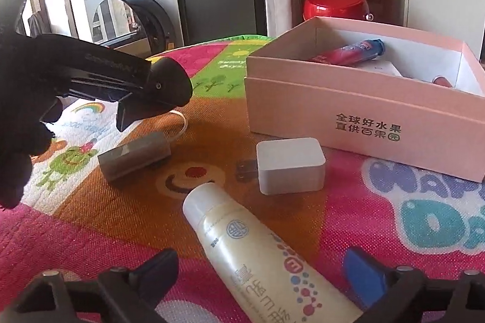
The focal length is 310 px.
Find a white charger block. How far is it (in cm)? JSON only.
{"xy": [291, 165], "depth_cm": 19.2}
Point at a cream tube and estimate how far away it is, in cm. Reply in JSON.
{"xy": [256, 255], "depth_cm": 13.6}
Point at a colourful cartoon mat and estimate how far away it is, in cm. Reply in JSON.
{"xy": [464, 222], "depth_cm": 17.0}
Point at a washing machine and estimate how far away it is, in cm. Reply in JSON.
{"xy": [135, 6], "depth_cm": 108.2}
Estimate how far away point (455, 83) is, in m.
0.319
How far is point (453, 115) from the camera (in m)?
0.177
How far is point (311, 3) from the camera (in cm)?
98.6
